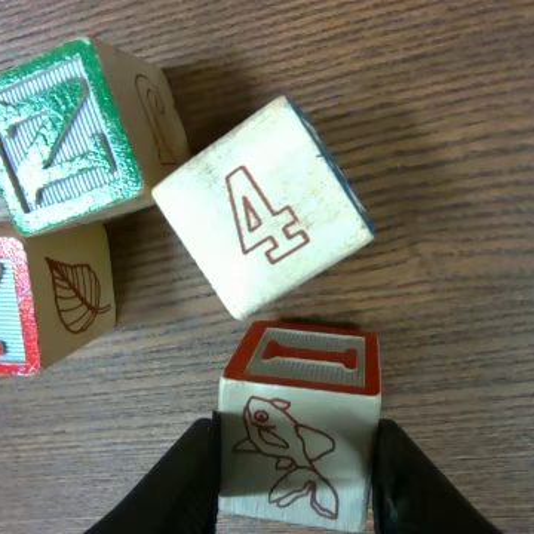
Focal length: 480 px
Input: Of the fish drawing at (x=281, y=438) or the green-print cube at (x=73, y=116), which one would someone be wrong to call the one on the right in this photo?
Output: the green-print cube
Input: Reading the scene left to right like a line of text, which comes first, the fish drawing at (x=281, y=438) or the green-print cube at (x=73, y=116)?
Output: the green-print cube
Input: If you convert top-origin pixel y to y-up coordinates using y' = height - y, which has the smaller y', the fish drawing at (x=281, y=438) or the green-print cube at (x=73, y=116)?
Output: the fish drawing
